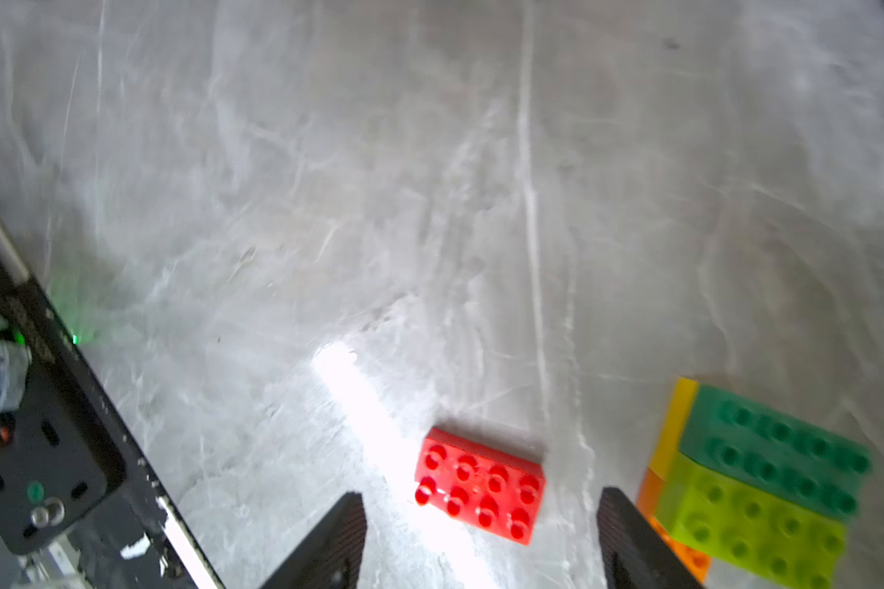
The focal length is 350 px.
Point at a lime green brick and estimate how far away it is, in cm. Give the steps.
Pixel: (721, 516)
Opposite edges: (734, 564), (766, 493)
Span in the image = √((766 − 734)² + (564 − 493)²) = 78 px
Actual span ≈ 3.1 cm
Distance = focal length × actual span ÷ span in the image = 350 × 3.1 ÷ 78 = 13.9 cm
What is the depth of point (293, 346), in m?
0.202
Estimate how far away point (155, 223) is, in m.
0.210
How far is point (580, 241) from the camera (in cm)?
19.4
